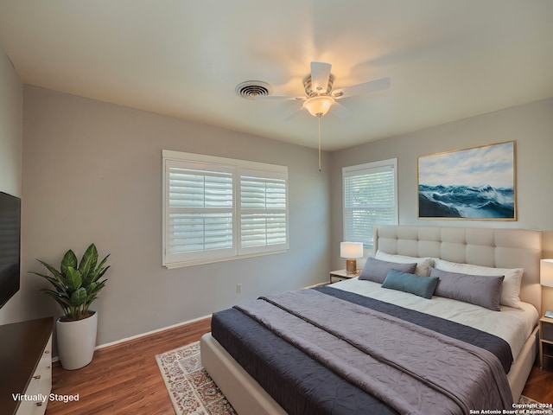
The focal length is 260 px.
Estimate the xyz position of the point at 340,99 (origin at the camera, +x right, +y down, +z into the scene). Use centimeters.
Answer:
(71, -118, 280)

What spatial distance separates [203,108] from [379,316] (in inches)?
112

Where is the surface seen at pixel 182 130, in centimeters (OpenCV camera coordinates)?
(-123, -100, 334)

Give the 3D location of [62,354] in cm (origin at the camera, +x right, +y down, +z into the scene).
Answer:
(-198, 136, 236)

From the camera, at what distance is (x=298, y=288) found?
14.9ft

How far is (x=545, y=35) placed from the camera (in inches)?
69.9

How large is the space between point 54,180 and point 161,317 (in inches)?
75.4

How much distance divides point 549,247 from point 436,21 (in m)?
2.66

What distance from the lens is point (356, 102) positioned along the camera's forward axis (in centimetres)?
282

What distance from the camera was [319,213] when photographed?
4.91m

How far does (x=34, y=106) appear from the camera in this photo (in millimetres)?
2471

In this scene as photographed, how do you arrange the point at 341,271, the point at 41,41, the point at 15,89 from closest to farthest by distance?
the point at 41,41 < the point at 15,89 < the point at 341,271

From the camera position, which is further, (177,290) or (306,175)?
(306,175)

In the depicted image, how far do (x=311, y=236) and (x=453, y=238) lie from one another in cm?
221

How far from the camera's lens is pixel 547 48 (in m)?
1.92

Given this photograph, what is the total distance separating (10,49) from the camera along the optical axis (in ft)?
6.27

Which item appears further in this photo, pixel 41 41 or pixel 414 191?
pixel 414 191

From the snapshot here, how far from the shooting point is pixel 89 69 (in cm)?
218

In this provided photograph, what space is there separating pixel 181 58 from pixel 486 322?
3313 mm

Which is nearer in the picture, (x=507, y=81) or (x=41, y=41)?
(x=41, y=41)

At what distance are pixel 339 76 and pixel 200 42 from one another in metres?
1.19

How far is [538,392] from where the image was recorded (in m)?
2.04

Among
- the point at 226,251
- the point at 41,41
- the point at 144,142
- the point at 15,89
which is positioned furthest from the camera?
the point at 226,251
